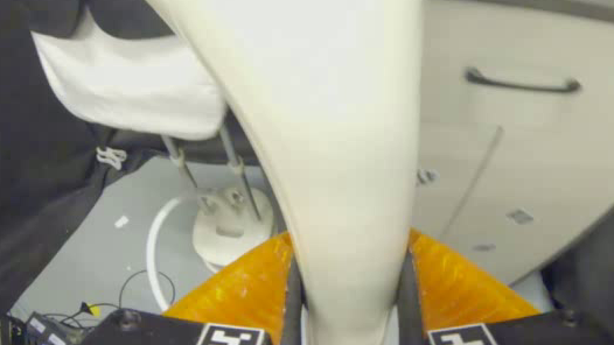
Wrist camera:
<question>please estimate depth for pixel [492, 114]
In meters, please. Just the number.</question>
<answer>0.263</answer>
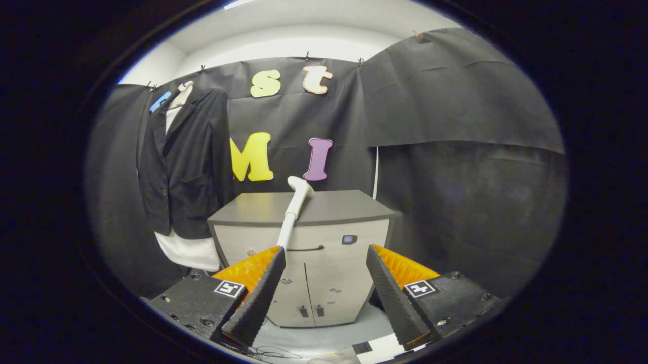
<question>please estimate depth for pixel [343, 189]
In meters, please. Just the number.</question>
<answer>1.029</answer>
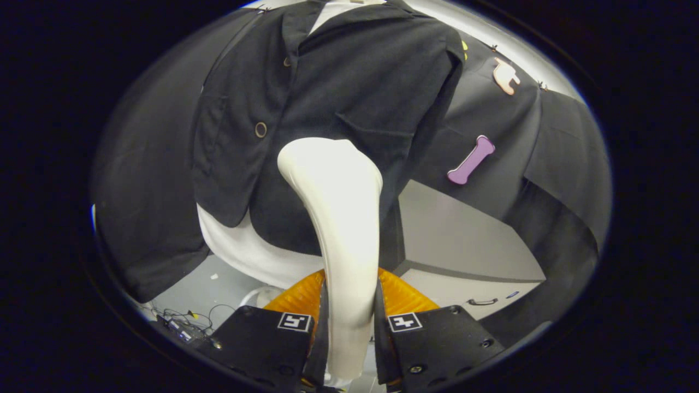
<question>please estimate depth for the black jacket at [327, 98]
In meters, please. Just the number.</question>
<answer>0.158</answer>
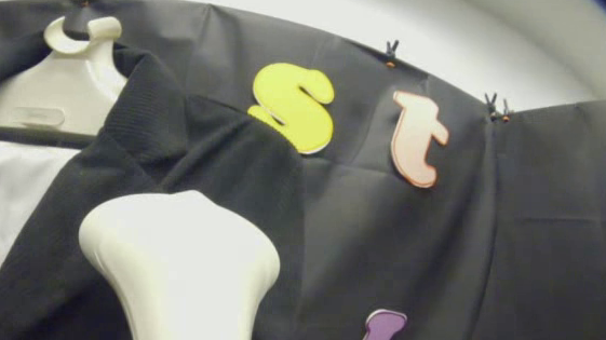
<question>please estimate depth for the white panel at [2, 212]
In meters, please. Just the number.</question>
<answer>0.157</answer>
